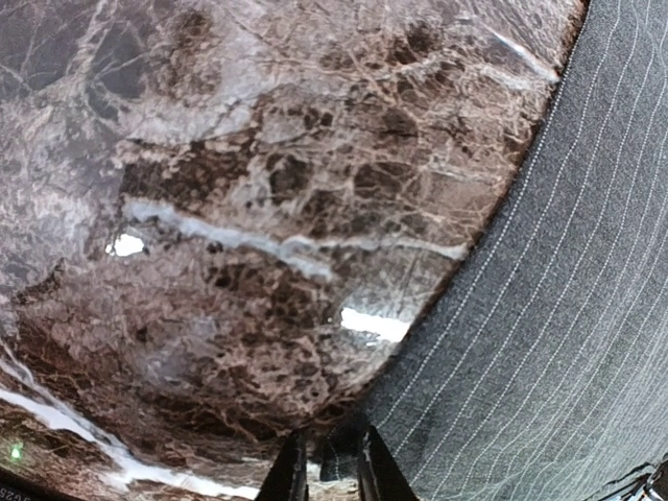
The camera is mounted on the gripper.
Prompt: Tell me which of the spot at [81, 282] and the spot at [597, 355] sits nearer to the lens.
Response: The spot at [81, 282]

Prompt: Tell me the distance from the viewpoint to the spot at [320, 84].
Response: 0.066 meters

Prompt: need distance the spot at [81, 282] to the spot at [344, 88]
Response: 0.070 meters

